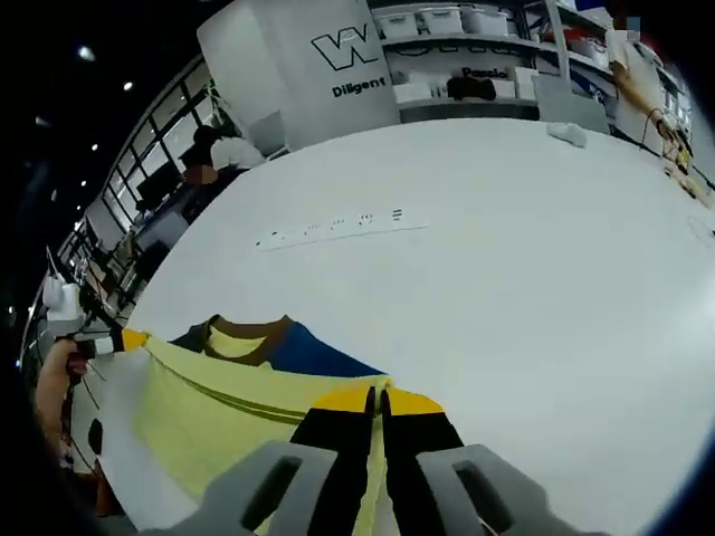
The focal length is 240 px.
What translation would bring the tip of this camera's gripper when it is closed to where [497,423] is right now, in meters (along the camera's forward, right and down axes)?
(0.011, 0.087, 0.057)

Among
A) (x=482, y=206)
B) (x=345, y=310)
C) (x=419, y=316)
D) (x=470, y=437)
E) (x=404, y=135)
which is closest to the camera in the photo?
(x=470, y=437)

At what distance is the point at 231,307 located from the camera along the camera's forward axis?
0.345m

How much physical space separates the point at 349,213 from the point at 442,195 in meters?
0.169

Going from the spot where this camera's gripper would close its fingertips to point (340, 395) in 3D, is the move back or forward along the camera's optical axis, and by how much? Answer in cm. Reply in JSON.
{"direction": "back", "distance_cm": 3.6}

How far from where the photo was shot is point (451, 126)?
658 millimetres

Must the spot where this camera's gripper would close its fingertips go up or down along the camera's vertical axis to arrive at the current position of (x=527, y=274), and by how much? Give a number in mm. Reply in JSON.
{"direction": "up", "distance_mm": 61}

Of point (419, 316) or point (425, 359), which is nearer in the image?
point (425, 359)

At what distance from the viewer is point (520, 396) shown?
14.5cm

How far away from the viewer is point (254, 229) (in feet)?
1.753

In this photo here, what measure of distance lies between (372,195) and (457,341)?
1.086 feet

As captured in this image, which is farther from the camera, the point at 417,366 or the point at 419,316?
the point at 419,316

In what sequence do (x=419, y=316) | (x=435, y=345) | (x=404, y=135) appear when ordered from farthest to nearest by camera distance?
(x=404, y=135) → (x=419, y=316) → (x=435, y=345)

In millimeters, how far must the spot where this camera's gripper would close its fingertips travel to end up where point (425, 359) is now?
82

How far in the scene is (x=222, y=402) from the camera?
173 millimetres

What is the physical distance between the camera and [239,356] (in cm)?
25.4

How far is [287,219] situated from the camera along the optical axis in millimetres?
495

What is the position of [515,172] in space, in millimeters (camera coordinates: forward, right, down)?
(357, 278, -206)

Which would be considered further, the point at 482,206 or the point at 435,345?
the point at 482,206

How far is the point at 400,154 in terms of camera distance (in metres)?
0.563

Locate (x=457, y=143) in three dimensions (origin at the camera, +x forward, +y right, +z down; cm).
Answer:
(52.5, 23.3, -36.5)

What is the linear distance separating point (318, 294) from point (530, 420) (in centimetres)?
27.2

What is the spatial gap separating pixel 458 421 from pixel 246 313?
316mm

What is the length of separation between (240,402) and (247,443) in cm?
3.8

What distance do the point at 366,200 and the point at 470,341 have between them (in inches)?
12.93

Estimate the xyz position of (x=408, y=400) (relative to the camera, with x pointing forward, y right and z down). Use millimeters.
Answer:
(89, 16, 51)

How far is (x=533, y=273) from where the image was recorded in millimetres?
214
